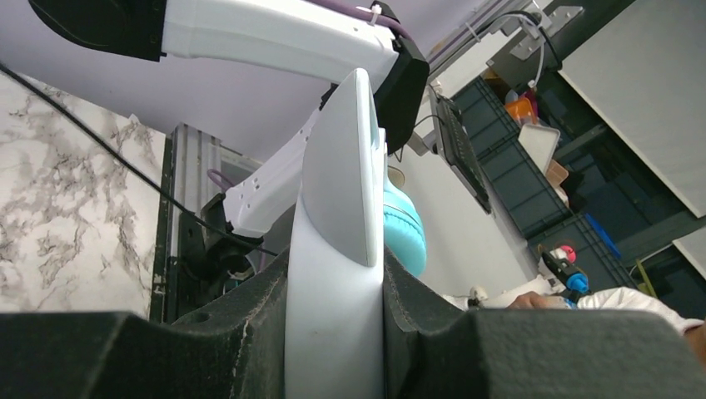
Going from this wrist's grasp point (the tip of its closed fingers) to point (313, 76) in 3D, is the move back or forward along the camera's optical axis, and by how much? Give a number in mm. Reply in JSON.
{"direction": "forward", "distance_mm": 151}

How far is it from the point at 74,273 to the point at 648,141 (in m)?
2.828

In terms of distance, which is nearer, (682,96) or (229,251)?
(229,251)

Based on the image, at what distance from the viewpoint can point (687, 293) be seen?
6.226ft

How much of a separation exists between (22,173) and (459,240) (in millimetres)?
2212

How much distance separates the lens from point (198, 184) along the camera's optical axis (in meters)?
0.664

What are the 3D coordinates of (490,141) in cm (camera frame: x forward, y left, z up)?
(239.1, -89.3, 41.2)

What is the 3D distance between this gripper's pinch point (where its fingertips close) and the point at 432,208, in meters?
2.437

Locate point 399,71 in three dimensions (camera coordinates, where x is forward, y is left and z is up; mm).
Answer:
(308, -37, 113)

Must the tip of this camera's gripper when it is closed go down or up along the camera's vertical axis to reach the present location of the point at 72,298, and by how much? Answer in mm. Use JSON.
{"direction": "down", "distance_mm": 92}

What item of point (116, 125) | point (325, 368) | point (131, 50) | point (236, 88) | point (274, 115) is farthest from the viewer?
point (274, 115)

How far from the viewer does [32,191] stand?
0.450 metres

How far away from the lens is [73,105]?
56.3cm

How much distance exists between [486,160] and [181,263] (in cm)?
218.3

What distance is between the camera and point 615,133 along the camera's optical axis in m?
2.328

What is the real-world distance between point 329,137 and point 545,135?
2435 mm

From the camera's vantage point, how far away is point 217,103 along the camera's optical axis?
2.288 feet

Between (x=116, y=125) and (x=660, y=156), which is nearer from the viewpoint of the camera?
(x=116, y=125)

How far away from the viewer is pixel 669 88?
2218 mm

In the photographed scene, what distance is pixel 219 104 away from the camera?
700mm

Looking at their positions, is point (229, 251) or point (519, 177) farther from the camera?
point (519, 177)

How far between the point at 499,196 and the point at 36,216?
7.376 ft

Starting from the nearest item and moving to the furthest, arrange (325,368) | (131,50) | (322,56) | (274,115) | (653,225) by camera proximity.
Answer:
(325,368), (131,50), (322,56), (274,115), (653,225)

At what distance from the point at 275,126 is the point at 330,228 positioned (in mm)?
714

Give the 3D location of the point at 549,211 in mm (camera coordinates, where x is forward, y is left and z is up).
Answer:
(2075, -1115, -47)

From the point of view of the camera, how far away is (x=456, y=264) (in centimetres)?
233.0

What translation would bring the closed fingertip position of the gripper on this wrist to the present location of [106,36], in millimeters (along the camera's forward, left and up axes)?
(55, 137, 115)
